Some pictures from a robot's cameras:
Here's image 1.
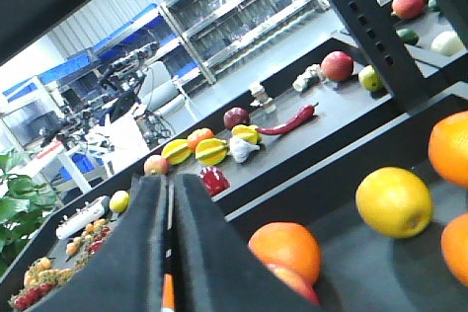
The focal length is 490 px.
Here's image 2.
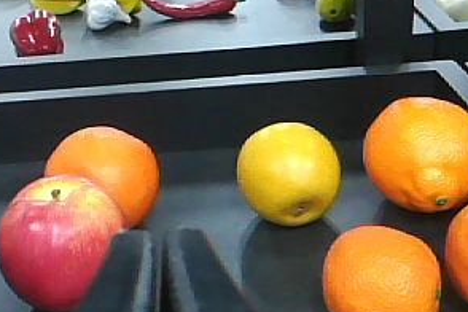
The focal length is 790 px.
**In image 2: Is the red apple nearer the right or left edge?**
Left

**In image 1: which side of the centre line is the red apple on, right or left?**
Right

